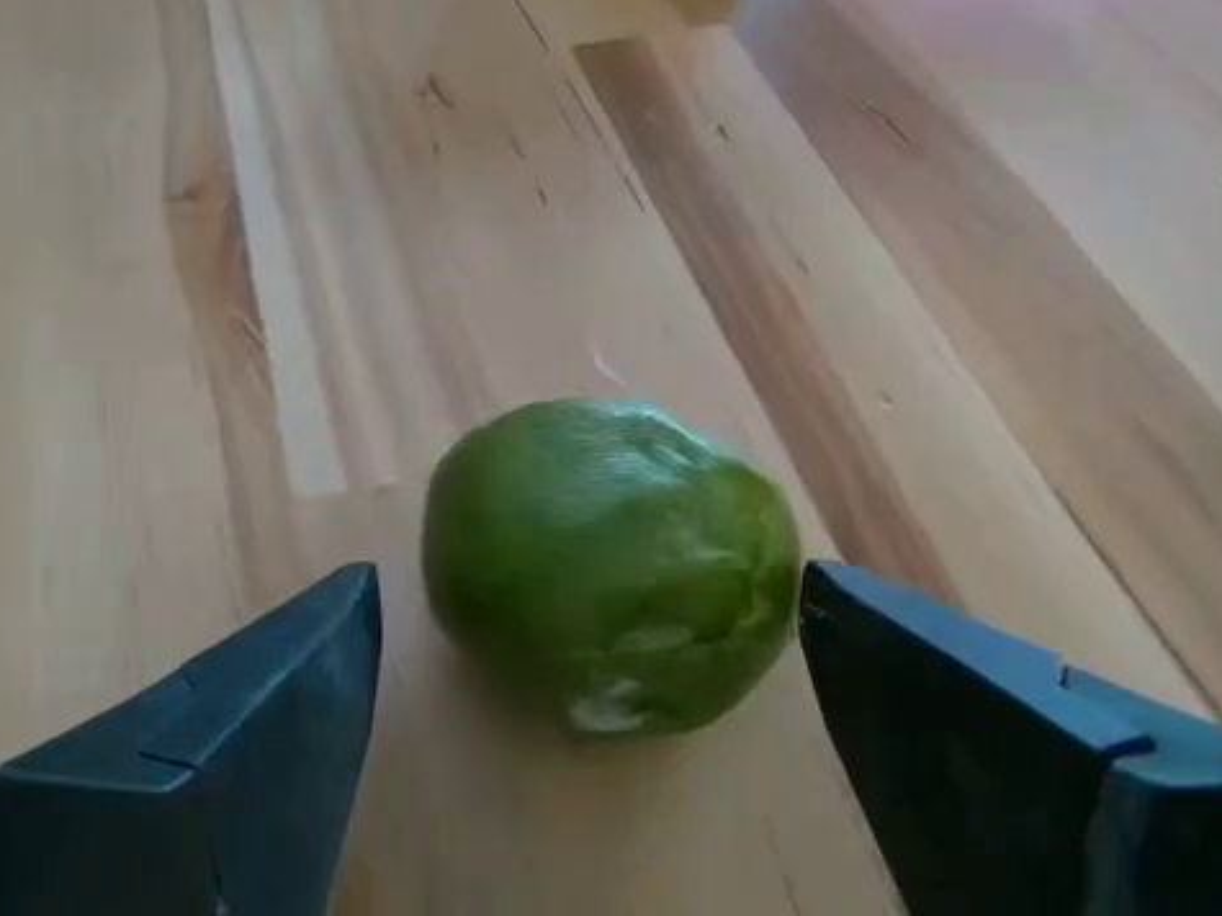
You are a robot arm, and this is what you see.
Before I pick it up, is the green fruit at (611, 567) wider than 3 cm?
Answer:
yes
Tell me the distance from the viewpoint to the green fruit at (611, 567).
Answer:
Maybe 9.8 cm.
